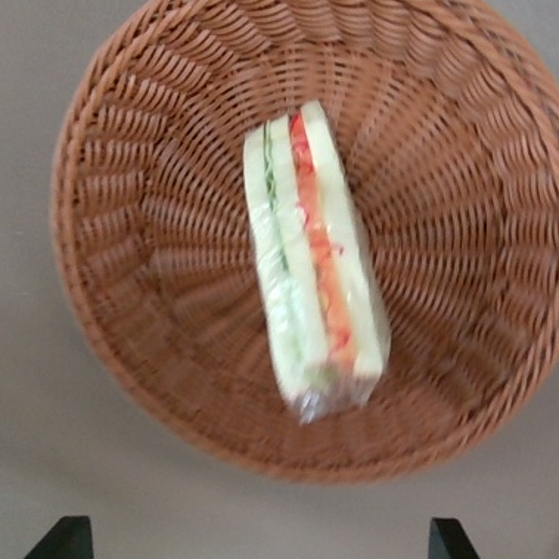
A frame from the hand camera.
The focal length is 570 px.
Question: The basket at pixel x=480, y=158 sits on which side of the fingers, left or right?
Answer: Confirmed: right.

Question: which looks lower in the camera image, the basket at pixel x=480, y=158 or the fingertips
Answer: In the camera image, the fingertips appear lower than the basket at pixel x=480, y=158.

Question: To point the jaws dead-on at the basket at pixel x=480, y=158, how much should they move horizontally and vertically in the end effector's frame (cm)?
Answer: The gripper should go 10.8 cm right and 12.7 cm up.

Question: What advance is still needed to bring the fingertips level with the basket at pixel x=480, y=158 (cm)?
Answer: 17.4 cm in the pointing direction.

